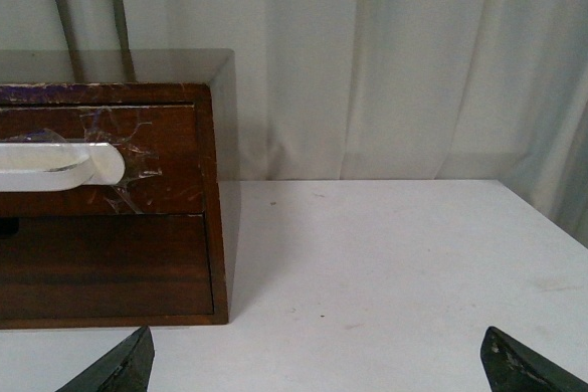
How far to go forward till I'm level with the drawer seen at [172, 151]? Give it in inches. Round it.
Around 8 in
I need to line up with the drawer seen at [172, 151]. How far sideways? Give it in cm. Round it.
Left 8 cm
